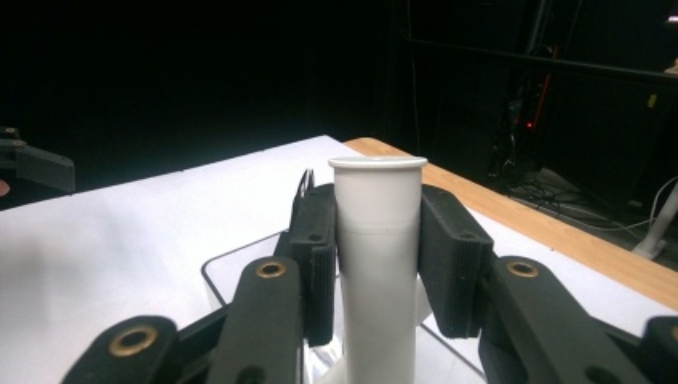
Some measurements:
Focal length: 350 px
depth to the white tube located at 378,184: 8.6 cm
camera-to-surface at 483,148 distance: 151.3 cm
front-most of the surface at 239,140, the surface at 634,287: the surface at 634,287
viewer distance to the surface at 470,178: 158.6 cm
